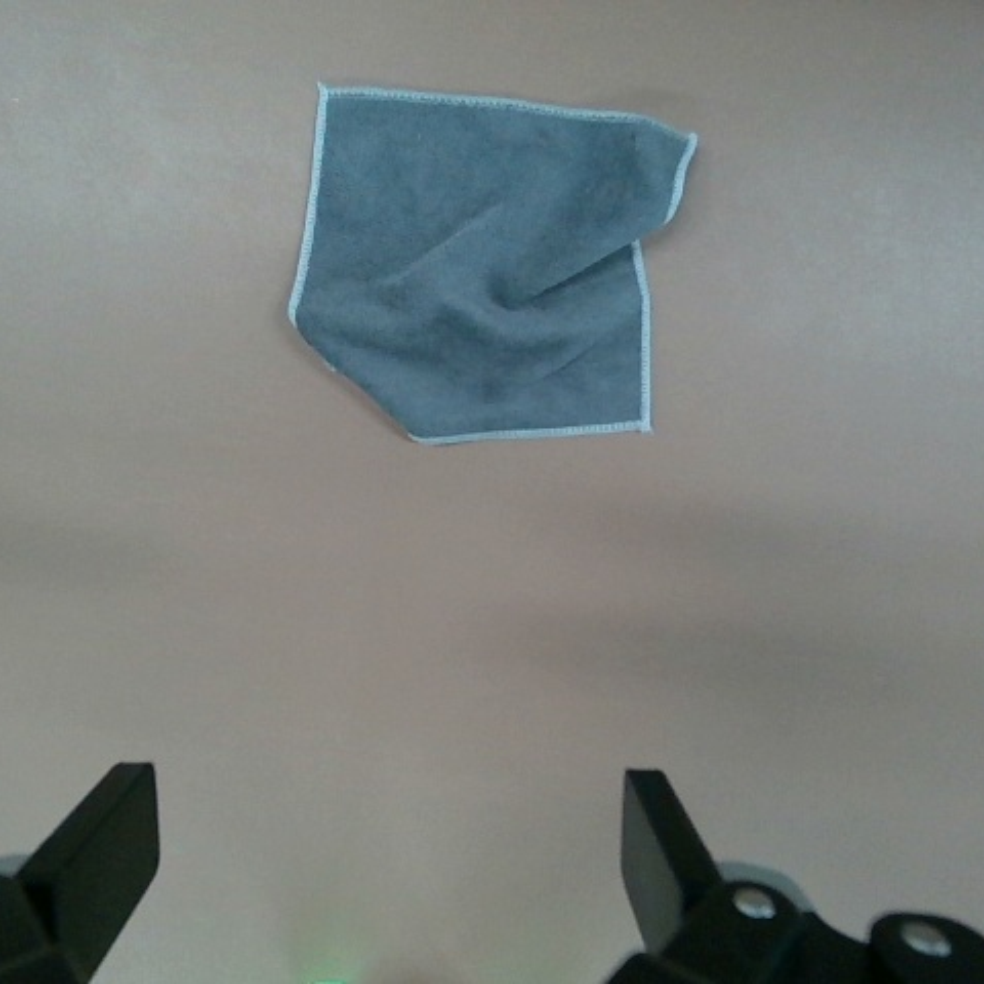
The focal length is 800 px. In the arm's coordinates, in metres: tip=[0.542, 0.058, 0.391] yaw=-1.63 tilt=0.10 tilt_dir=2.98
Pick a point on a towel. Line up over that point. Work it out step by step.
Towel: pixel (470, 281)
Where the gripper would land: (434, 460)
Offset right in the image ≈ 0.025 m
Offset up in the image ≈ 0.119 m
Image right, in the arm's axes = (cos(yaw), sin(yaw)) = (cos(-1.63), sin(-1.63)) = (-0.059, -0.998)
Image up, in the arm's axes = (-sin(yaw), cos(yaw)) = (0.998, -0.059)
Move = offset right × image right + offset up × image up = 0.025 × (-0.059, -0.998) + 0.119 × (0.998, -0.059) = (0.117, -0.032) m
Target = tip + move = (0.542, 0.058) + (0.117, -0.032) = (0.659, 0.026) m
Length of the move = √(0.117² + (-0.032)²) = 0.121 m
Already lined up (within 0.02 m)? 0.121 ≥ 0.02, so no
